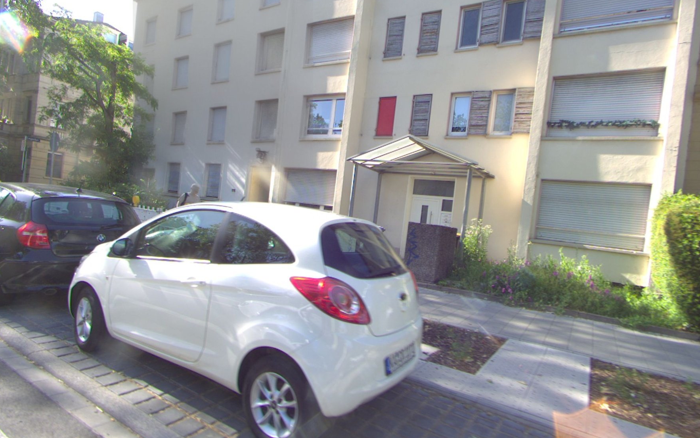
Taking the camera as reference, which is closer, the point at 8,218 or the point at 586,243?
the point at 8,218

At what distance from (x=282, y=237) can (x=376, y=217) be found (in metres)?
11.4

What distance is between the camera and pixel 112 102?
2119 centimetres

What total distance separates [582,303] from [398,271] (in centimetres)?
616

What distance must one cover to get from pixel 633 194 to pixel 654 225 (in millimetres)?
1583

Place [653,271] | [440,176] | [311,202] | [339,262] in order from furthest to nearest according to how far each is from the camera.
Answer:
[311,202] → [440,176] → [653,271] → [339,262]

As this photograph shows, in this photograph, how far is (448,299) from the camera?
7.86 meters

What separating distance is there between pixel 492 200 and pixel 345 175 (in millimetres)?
5217

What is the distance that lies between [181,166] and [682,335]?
69.2 ft

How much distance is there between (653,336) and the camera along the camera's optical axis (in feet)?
20.7

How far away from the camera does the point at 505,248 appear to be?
12.0m

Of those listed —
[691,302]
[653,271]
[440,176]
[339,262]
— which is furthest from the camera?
[440,176]

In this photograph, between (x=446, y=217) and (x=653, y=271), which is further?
(x=446, y=217)

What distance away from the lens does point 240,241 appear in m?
2.95

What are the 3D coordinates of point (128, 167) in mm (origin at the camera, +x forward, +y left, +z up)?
(20974, 11700, 2591)

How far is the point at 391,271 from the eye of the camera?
9.25 ft

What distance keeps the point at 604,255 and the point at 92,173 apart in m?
21.8

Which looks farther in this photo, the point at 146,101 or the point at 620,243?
the point at 146,101

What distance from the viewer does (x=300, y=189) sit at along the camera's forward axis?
15742 mm

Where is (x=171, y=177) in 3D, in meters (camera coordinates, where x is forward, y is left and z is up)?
(21.69, 9.78, 2.17)

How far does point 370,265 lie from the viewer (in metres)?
3.27

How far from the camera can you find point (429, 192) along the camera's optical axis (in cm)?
1372

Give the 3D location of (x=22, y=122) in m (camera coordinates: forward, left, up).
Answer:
(32.17, 26.26, 7.46)
